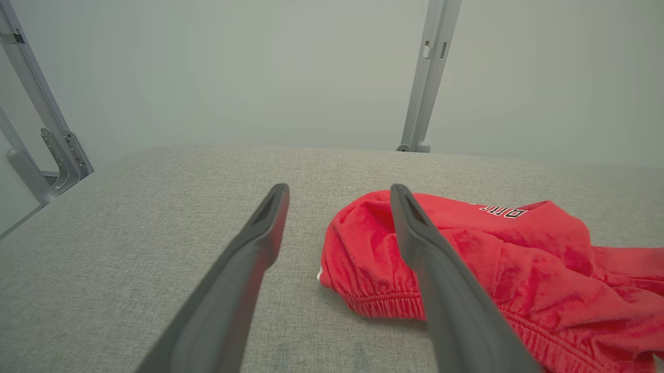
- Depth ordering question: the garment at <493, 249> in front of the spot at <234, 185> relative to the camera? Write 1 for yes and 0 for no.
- 1
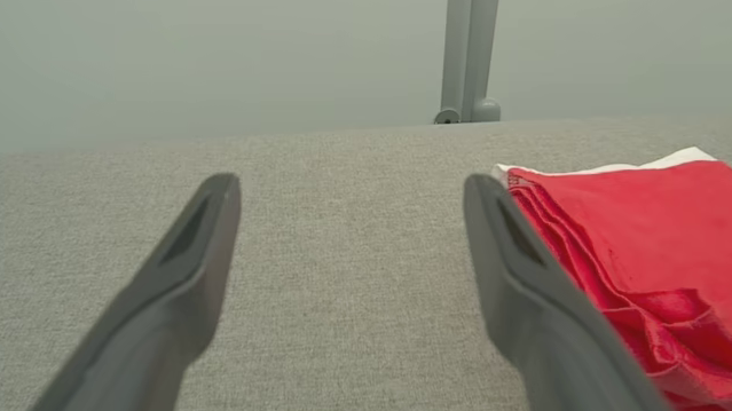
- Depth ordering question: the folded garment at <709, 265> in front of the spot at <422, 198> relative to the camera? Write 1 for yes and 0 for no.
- 1
